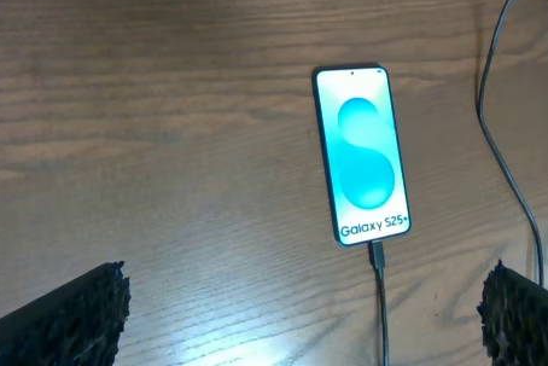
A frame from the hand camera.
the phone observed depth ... 35.9 cm
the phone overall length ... 15.9 cm
